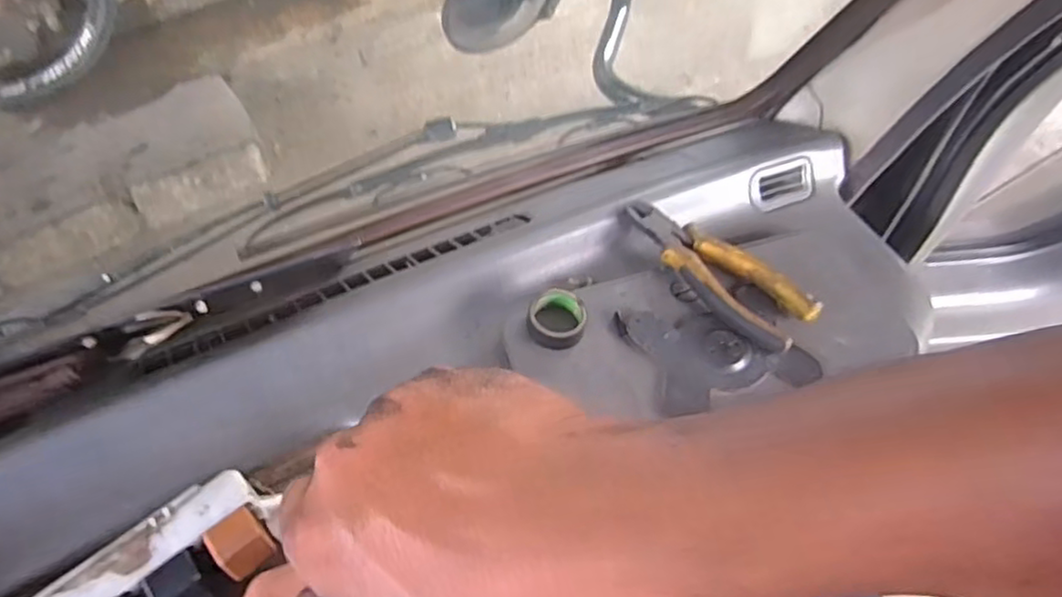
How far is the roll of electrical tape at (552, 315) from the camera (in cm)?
46.9
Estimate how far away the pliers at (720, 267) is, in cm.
49.7
